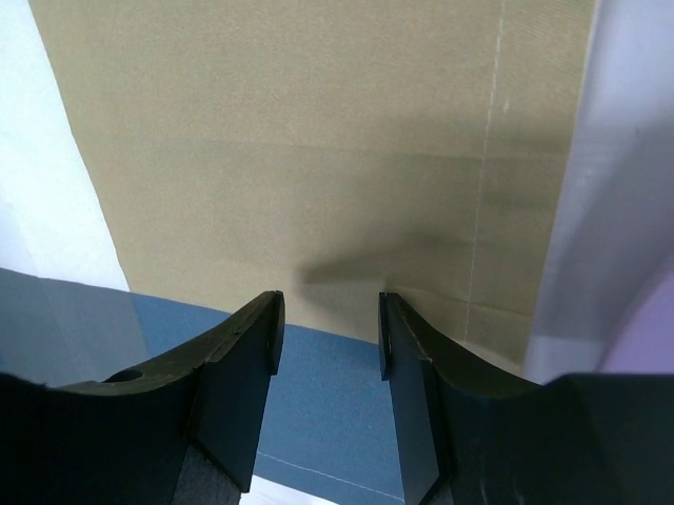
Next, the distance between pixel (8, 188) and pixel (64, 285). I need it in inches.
Around 2.0 inches, point to point.
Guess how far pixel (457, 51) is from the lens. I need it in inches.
It's roughly 4.1 inches from the lens.
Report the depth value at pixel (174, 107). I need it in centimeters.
That's 13.9 centimeters.
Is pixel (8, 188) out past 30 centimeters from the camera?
no
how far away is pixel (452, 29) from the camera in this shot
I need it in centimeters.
10.3 centimeters from the camera.
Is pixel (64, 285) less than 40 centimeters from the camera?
yes
